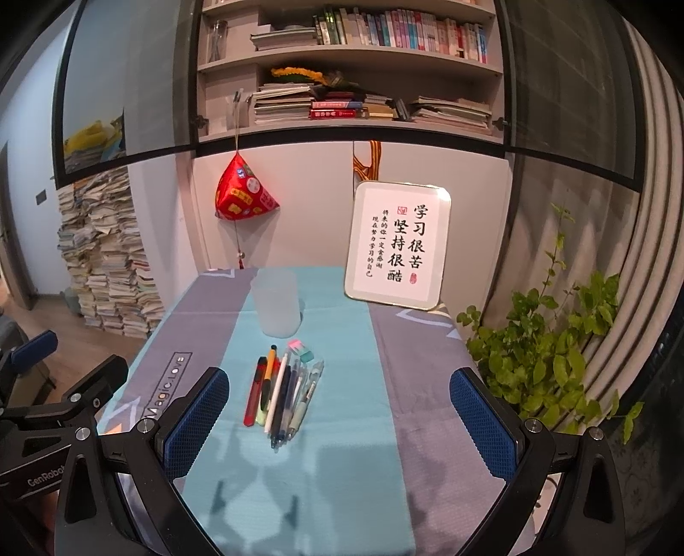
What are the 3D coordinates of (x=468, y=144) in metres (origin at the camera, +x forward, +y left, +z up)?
(0.666, -0.406, 0.465)

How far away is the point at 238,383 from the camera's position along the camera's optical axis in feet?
1.136

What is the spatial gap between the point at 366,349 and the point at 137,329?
1328mm

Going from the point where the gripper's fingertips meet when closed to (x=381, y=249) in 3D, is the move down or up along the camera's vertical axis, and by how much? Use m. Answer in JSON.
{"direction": "up", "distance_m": 0.118}

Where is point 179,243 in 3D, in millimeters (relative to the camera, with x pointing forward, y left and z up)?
(764, 546, 165)

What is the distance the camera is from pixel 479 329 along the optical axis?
710 millimetres

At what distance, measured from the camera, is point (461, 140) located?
2.171 feet

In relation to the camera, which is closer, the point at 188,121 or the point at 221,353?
the point at 221,353

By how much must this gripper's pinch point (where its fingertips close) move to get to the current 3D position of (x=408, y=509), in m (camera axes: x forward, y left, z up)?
(0.066, -0.068, -0.186)

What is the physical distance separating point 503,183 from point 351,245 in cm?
61.5

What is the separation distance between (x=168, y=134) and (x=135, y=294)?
0.805m

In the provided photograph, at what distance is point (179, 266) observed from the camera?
0.810m

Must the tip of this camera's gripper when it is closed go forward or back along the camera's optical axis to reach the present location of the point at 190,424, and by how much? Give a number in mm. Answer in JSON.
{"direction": "back", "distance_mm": 58}

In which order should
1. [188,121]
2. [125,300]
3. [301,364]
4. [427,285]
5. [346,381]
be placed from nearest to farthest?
[346,381]
[301,364]
[427,285]
[188,121]
[125,300]

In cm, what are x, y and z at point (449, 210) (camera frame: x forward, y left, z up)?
(45.8, -21.0, 15.7)

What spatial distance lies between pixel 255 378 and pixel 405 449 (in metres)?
0.223

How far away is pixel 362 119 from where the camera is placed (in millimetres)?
653

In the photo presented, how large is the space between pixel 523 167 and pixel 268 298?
899 mm

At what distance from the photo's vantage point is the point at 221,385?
0.320 feet

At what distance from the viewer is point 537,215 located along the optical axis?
668 millimetres

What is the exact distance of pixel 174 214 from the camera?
27.89 inches

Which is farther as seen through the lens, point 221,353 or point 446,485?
point 221,353

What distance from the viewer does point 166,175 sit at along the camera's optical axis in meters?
0.639

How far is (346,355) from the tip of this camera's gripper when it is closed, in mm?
277

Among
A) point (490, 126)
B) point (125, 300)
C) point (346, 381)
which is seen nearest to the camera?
point (346, 381)

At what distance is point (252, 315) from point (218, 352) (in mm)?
110

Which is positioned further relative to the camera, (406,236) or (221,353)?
(406,236)
